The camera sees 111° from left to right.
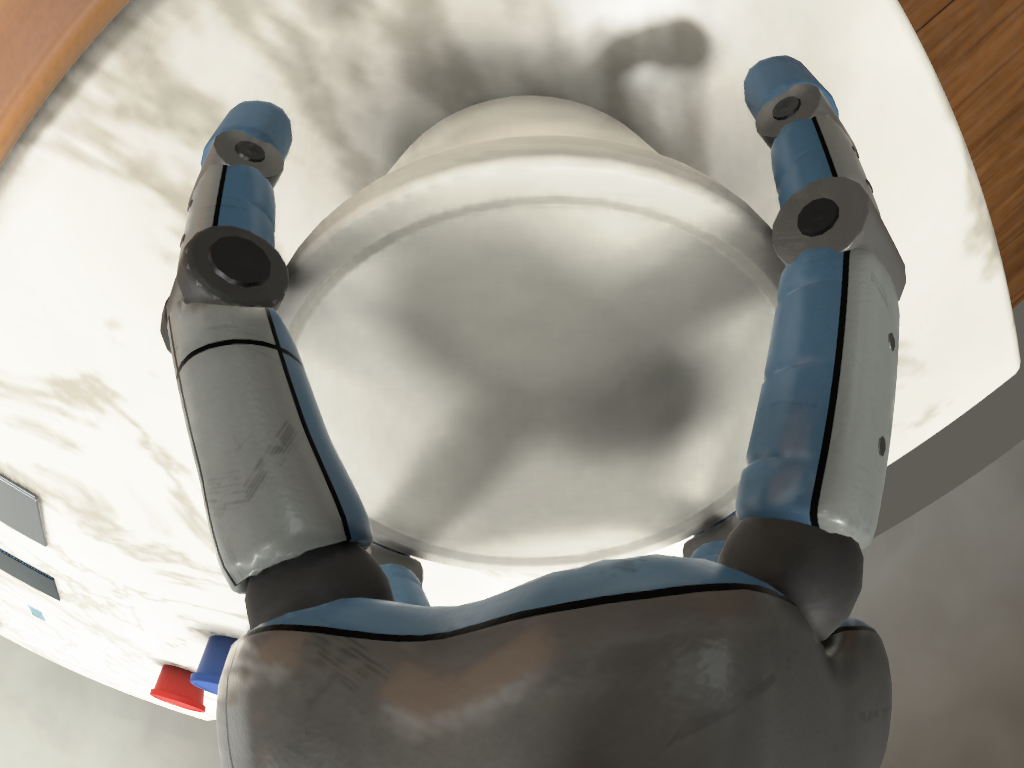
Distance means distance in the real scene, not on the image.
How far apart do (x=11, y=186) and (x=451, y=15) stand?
0.163 metres

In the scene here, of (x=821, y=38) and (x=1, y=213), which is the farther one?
(x=1, y=213)

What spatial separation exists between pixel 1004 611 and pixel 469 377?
2.994 metres

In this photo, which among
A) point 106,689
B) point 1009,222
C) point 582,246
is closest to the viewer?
point 582,246

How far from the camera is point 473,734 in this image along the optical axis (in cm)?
2.9

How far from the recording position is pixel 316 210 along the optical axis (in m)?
0.139

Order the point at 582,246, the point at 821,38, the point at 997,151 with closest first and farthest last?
1. the point at 582,246
2. the point at 821,38
3. the point at 997,151

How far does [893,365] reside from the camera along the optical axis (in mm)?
49

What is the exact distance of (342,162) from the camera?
129 millimetres

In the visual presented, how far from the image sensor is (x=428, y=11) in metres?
0.102

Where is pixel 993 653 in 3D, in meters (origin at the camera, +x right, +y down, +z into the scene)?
(2.276, 1.274, 1.518)

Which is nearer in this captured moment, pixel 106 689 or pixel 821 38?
pixel 821 38

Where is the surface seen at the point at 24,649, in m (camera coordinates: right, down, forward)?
(-2.001, 1.090, 1.307)

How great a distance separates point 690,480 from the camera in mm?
107

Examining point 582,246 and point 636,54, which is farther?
point 636,54

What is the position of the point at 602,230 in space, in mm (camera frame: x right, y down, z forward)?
(12, -20, 66)

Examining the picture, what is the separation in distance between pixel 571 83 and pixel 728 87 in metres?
0.041

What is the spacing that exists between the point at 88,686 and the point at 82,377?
7.750ft

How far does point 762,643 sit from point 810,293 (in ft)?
0.130

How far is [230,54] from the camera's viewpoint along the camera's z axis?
10.4 centimetres

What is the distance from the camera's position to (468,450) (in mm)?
98

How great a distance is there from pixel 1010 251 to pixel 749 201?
1.821m

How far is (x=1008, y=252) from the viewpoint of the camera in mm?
1104
